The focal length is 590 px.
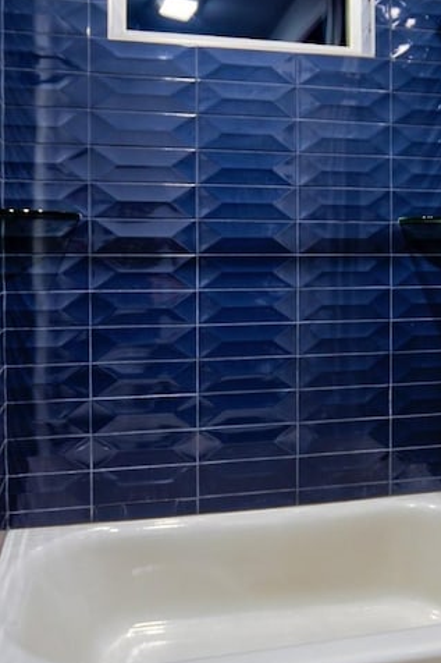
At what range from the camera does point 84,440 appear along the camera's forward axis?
185 cm

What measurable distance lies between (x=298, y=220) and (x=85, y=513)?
1094 millimetres

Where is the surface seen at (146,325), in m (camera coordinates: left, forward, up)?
(0.22, 1.81, 0.03)

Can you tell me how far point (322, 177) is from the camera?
1.83 meters

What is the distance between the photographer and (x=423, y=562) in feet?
6.63

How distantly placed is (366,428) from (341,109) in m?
1.05

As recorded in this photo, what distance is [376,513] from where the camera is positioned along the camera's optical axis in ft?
6.71

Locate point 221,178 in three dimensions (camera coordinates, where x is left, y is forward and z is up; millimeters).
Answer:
(-5, 1759, 479)

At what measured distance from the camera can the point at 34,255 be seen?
5.56 ft

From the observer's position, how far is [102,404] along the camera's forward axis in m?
1.83

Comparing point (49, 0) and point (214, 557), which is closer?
point (49, 0)

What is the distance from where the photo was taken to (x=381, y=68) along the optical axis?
1802 millimetres

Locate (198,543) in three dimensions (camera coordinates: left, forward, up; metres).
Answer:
(0.07, 1.93, -0.60)

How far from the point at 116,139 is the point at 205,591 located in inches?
53.9

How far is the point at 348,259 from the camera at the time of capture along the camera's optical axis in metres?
1.91

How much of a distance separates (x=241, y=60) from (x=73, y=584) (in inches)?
62.5

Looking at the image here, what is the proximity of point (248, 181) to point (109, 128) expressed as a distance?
1.50 ft

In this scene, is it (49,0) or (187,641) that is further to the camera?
(187,641)

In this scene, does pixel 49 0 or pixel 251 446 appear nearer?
pixel 49 0

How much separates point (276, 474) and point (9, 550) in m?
0.81

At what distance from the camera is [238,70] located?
5.58 ft
